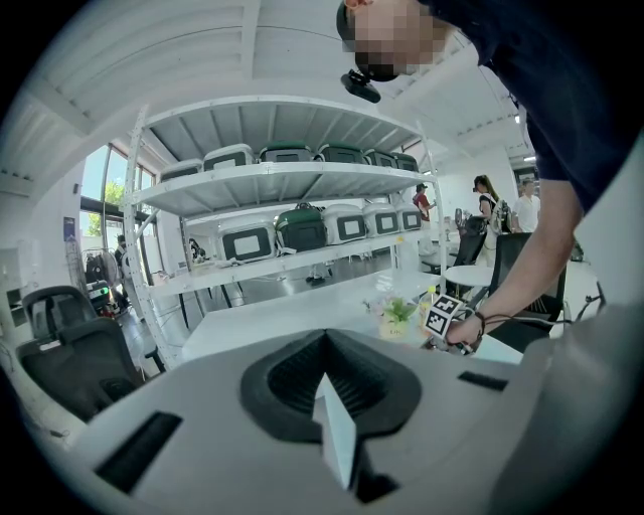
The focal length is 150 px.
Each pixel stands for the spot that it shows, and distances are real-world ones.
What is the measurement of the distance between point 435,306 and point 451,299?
51 millimetres

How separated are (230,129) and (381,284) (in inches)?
61.24

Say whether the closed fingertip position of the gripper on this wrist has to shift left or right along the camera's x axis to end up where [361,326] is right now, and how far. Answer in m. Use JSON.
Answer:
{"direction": "right", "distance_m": 0.189}

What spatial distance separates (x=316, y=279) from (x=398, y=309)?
2191mm

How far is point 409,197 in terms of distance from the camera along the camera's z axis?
4.556 feet

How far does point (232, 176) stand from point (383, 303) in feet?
2.51

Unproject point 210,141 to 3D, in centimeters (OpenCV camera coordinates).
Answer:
(-72.5, -74.7, 71.8)

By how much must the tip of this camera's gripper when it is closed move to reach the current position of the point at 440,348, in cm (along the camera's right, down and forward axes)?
(28.6, 17.9, 17.4)

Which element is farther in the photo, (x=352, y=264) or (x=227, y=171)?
(x=352, y=264)

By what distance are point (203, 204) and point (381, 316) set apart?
112.7 centimetres

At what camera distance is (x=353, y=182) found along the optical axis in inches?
37.83

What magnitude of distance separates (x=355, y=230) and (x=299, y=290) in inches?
70.46

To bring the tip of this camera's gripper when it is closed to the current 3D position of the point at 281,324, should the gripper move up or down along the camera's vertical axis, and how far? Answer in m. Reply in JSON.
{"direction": "down", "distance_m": 0.345}

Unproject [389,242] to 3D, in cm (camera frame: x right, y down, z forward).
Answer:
(39.1, -7.0, 82.3)

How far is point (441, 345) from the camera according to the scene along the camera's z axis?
28.1 centimetres

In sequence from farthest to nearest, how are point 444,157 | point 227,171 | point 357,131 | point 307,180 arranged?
point 444,157 → point 357,131 → point 307,180 → point 227,171

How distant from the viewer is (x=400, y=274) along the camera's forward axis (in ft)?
4.52

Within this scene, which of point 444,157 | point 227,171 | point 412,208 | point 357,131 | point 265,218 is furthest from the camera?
point 444,157

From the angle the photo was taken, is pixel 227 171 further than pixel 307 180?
No

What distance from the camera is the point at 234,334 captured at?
722mm

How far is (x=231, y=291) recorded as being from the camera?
108.34 inches

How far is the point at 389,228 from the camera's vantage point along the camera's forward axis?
1040 millimetres

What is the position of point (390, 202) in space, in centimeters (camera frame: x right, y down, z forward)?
(76.5, -58.0, 154.2)

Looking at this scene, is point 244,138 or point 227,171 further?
point 244,138

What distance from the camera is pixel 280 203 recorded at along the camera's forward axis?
1158 millimetres

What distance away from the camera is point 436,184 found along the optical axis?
99.6 cm

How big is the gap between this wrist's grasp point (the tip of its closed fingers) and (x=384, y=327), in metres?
0.55
